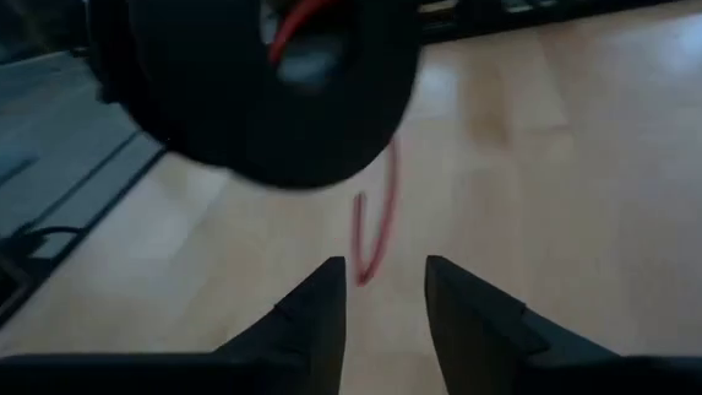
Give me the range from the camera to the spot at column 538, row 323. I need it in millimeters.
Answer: roughly 68 mm
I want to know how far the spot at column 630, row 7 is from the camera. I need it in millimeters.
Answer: roughly 458 mm
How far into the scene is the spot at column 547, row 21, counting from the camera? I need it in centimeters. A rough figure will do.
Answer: roughly 48 cm
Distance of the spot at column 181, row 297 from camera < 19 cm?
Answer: no
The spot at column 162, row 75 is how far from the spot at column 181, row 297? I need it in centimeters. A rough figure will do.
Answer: roughly 24 cm
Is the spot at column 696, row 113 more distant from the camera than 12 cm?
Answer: yes
